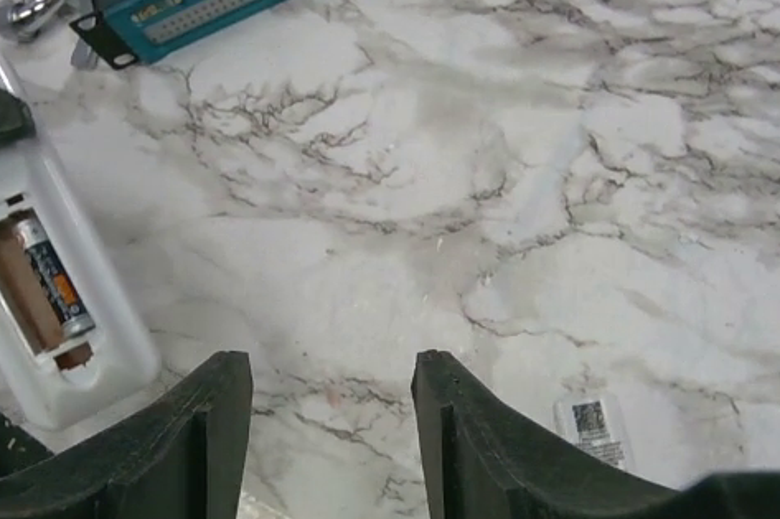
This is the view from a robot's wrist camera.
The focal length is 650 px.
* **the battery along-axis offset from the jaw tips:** 2.6 in
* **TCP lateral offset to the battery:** 3.9 in to the left
